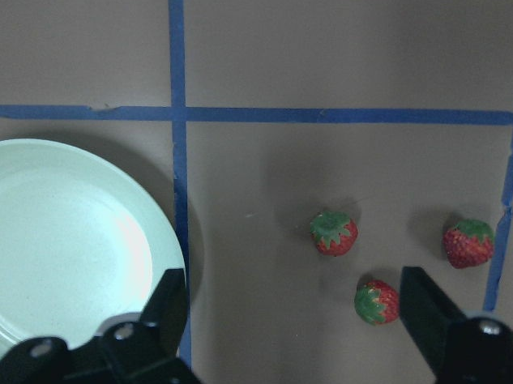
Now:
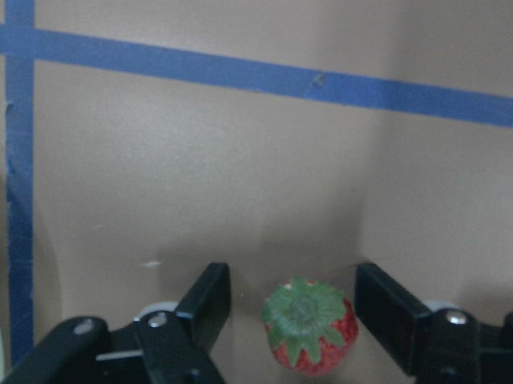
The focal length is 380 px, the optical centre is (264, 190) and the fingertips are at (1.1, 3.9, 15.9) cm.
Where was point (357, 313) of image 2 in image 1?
[357, 224]
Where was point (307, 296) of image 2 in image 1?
[330, 217]
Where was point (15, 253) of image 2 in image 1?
[179, 219]
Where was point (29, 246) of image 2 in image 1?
[186, 215]
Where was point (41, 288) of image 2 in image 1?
[192, 236]
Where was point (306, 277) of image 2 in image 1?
[329, 211]
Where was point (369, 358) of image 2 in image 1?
[367, 253]
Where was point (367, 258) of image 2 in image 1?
[359, 198]
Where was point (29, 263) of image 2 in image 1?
[186, 223]
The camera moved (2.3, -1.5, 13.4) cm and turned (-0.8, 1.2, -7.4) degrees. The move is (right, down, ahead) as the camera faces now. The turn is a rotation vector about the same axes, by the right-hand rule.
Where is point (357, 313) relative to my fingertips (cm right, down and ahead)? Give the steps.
Match in image 1: (357, 224)
Lens distortion: small
With the camera's turn undone = (357, 224) rotated by (0.8, -1.2, 7.4) degrees = (344, 230)
Shift in y = 230 − 313 = -83 px
Pixels from centre = 230 − 190 = 40 px
Depth = (focal length × move down − pixels from centre × move ahead) / shift = (380 × (-1.5) − 40 × 13.4) / (-83) = (-570 − 536) / (-83) = -1106 / (-83) = 13.3 cm
Right of the camera = (x − centre x) × depth / focal length = (357 − 264) × 13.3 / 380 = 3.3 cm
Down from the camera = (y − centre y) × depth / focal length = (313 − 190) × 13.3 / 380 = 4.3 cm
Offset = (right, down, depth) − fingertips = (3.3, 4.3, 13.3) − (1.1, 3.9, 15.9) = (2.2, 0.4, -2.6) cm
Between the fingers? maybe
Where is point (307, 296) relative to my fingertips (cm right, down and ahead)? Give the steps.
Match in image 1: (330, 217)
Lens distortion: small
With the camera's turn undone = (330, 217) rotated by (0.8, -1.2, 7.4) degrees = (318, 219)
Shift in y = 219 − 296 = -77 px
Pixels from centre = 219 − 190 = 29 px
Depth = (focal length × move down − pixels from centre × move ahead) / shift = (380 × (-1.5) − 29 × 13.4) / (-77) = (-570 − 388.6) / (-77) = -958.6 / (-77) = 12.4 cm
Right of the camera = (x − centre x) × depth / focal length = (307 − 264) × 12.4 / 380 = 1.4 cm
Down from the camera = (y − centre y) × depth / focal length = (296 − 190) × 12.4 / 380 = 3.5 cm
Offset = (right, down, depth) − fingertips = (1.4, 3.5, 12.4) − (1.1, 3.9, 15.9) = (0.3, -0.4, -3.5) cm
Between the fingers? maybe
